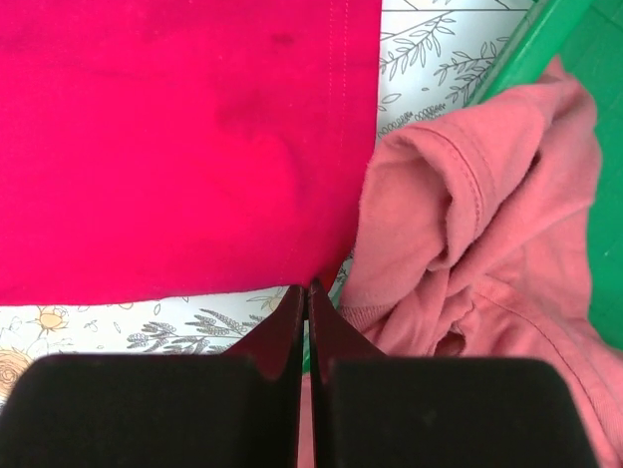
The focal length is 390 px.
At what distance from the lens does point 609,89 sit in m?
0.18

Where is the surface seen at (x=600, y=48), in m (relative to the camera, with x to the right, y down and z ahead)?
(0.128, -0.082, 0.172)

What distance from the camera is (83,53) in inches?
6.94

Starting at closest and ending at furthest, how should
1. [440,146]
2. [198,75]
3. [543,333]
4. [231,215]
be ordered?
[440,146]
[543,333]
[198,75]
[231,215]

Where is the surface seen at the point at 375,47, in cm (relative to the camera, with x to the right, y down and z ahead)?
(2.9, -8.4, 17.5)

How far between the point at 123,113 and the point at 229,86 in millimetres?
53

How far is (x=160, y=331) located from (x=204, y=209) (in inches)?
3.28

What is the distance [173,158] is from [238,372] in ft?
0.57

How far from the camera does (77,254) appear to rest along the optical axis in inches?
8.27

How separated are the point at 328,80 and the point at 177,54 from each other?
0.07m

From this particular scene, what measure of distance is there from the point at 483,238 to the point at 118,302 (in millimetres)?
196

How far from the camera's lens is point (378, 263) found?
0.13 metres

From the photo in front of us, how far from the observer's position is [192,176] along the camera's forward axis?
0.19 meters

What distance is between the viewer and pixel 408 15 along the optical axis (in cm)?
17.3

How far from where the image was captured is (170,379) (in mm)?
33

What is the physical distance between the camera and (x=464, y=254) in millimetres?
140

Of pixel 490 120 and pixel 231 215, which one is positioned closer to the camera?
pixel 490 120

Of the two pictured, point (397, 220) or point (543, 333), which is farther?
point (543, 333)

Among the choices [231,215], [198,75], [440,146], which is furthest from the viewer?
[231,215]

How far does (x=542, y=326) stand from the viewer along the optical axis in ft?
0.52

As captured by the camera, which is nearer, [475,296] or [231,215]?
[475,296]

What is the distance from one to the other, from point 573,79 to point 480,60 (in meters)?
0.04

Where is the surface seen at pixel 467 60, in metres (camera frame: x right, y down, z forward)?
(0.071, -0.079, 0.179)
